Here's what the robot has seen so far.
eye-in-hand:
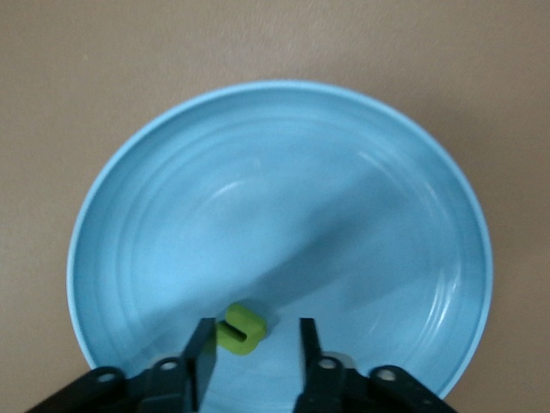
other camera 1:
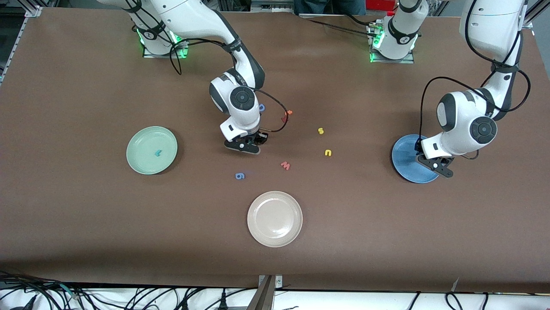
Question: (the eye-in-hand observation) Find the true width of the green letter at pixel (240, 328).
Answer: Something like 0.8 in.

